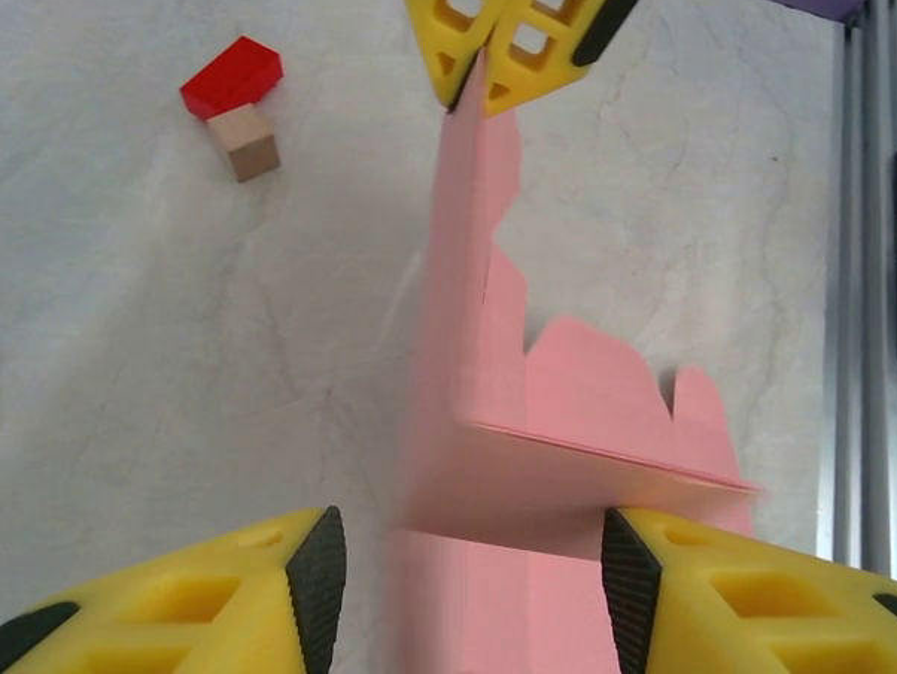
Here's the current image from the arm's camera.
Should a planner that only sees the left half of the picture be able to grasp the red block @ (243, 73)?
yes
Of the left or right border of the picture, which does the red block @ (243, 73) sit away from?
right
